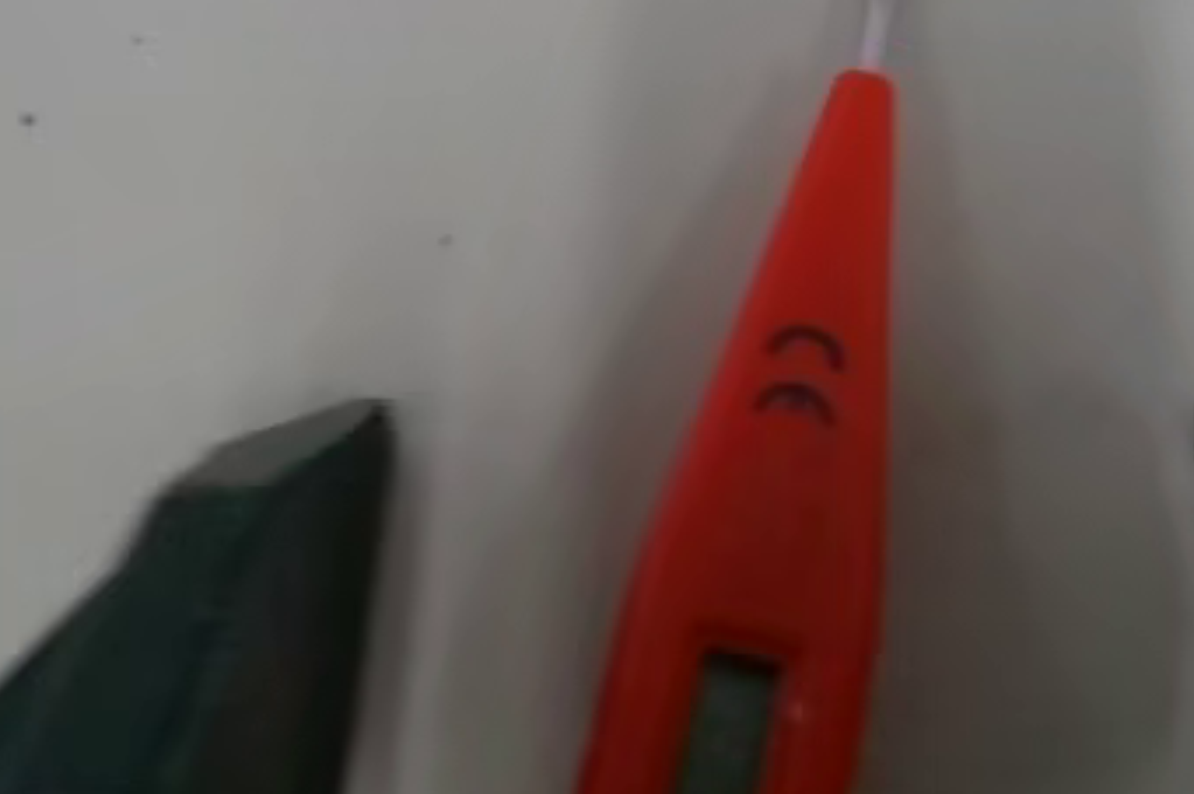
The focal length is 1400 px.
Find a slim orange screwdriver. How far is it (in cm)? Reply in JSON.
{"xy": [761, 624], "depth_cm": 8.4}
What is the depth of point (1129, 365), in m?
0.105
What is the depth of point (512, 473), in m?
0.103
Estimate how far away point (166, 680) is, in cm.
6.6
